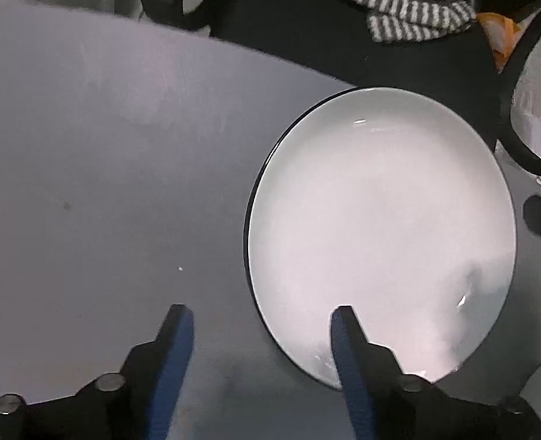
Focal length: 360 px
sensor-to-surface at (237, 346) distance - 21.1 cm
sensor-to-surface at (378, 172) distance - 19.8 cm
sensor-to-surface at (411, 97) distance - 17.9 cm
